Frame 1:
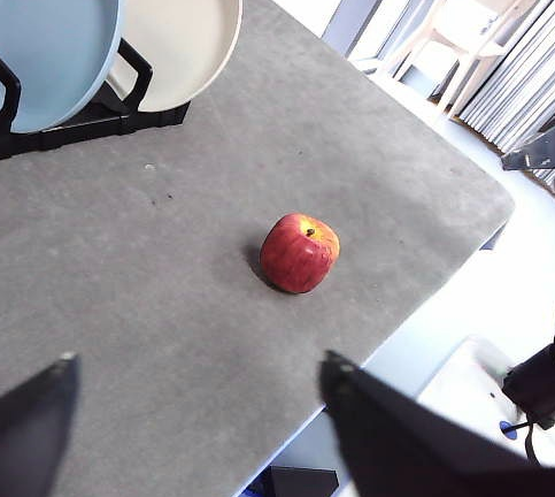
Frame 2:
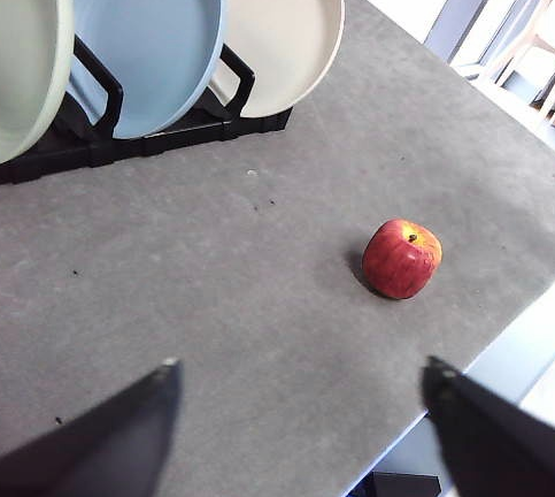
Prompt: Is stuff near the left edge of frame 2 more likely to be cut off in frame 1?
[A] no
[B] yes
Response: B

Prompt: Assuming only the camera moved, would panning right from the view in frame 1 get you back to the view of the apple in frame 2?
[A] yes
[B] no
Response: B

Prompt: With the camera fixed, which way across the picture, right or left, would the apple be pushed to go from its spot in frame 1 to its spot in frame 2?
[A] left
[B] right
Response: B

